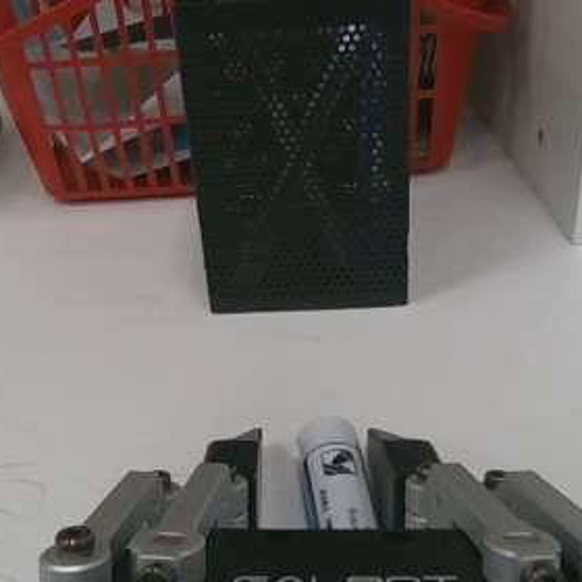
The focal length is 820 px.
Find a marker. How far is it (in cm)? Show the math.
Location: (329, 477)
Edges: (307, 481), (362, 471)
Size in the image = √((362 − 307)² + (481 − 471)²) = 56 px
Real size ≈ 1.4 cm
Distance from the camera = focal length × real size ÷ size in the image = 820 × 1.4 ÷ 56 = 20.5 cm
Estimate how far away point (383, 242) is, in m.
0.281
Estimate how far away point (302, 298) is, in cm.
29.2
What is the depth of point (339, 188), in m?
0.270
